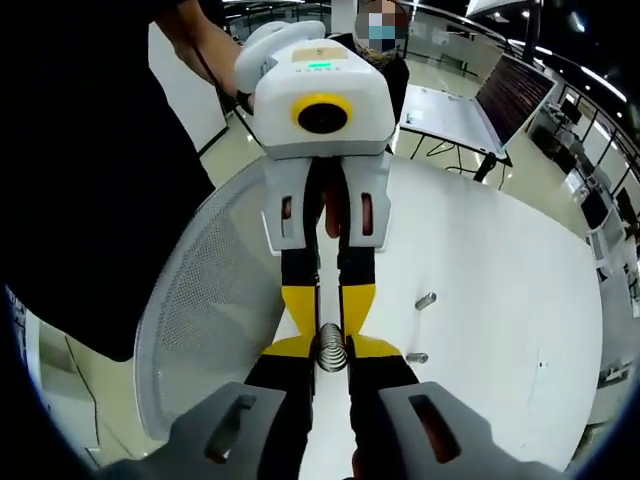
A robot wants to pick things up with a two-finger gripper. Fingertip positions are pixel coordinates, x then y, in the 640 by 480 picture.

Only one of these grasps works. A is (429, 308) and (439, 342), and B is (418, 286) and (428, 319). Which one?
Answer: B

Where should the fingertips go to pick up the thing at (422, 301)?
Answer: [[418, 292], [430, 312]]

